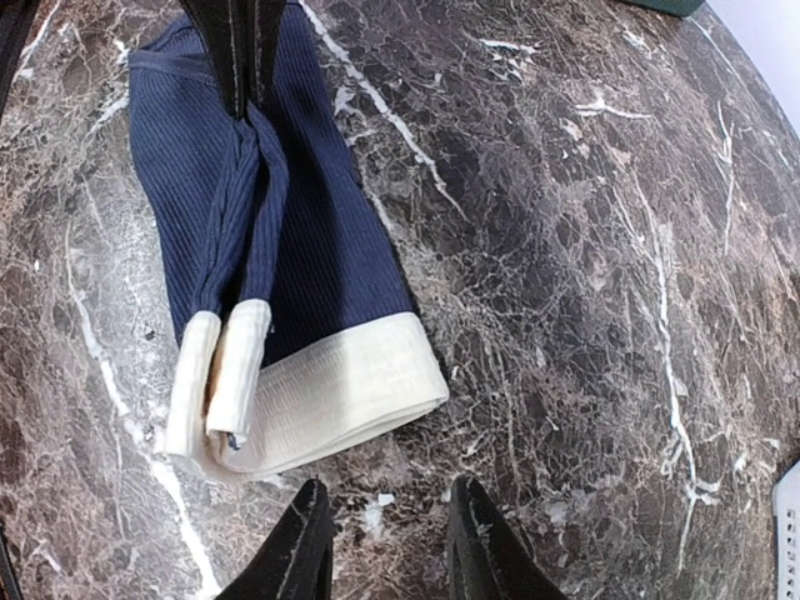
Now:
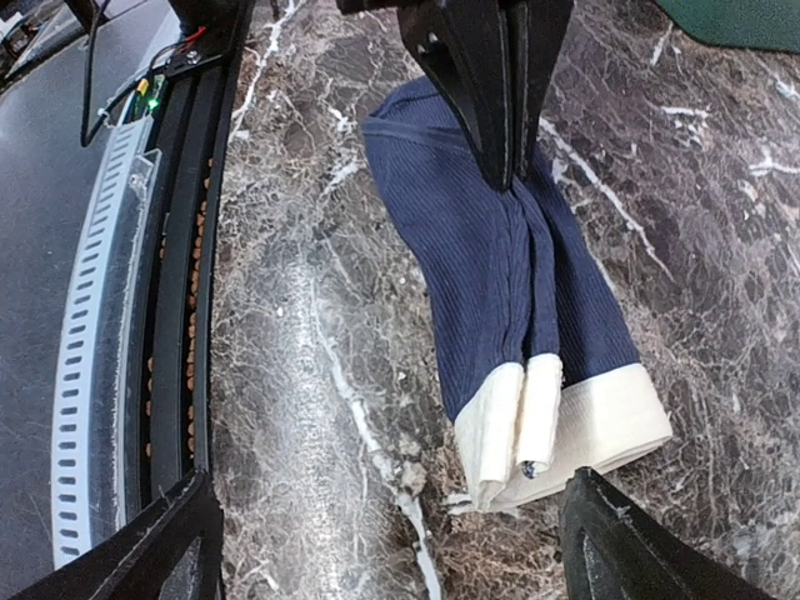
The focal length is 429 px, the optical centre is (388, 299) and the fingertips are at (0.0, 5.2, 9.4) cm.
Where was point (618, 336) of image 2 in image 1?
[384, 281]
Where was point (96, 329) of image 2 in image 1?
out of view
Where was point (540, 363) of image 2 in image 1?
[244, 310]
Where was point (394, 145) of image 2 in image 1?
[144, 77]
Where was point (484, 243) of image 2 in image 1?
[218, 178]
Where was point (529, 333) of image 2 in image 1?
[238, 276]
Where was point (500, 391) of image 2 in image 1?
[187, 347]
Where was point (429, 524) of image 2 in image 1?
[187, 495]
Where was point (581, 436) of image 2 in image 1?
[332, 398]
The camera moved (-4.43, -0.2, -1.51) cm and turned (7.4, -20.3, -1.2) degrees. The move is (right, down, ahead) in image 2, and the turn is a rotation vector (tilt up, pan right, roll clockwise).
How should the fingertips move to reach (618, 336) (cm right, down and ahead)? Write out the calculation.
In image 1: (384, 281)
Lens distortion: too large to triangulate
Depth ≈ 16.3 cm
Right of the camera ≈ 9.7 cm
Down from the camera ≈ 1.6 cm
From the fingertips = (right, down, depth) − fingertips = (9.7, 1.6, 16.3) − (0.0, 5.2, 9.4) = (9.7, -3.6, 6.9) cm
Would closing now pinch that exact spot? no
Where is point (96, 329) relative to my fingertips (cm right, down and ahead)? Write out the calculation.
In image 1: out of view, so can't triangulate
Depth ≈ 22.9 cm
Right of the camera ≈ -18.5 cm
Down from the camera ≈ 1.9 cm
From the fingertips = (right, down, depth) − fingertips = (-18.5, 1.9, 22.9) − (0.0, 5.2, 9.4) = (-18.5, -3.3, 13.5) cm
Would closing now pinch that exact spot? no
